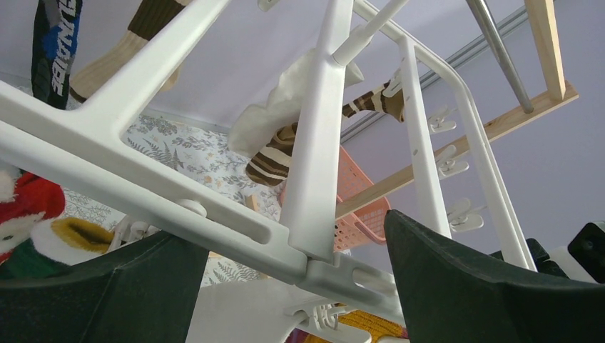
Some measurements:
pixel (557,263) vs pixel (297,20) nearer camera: pixel (557,263)
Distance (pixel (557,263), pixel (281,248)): 11.7 inches
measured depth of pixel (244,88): 28.6 inches
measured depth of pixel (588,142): 27.0 inches
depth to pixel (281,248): 4.8 inches
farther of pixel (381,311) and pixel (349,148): pixel (349,148)
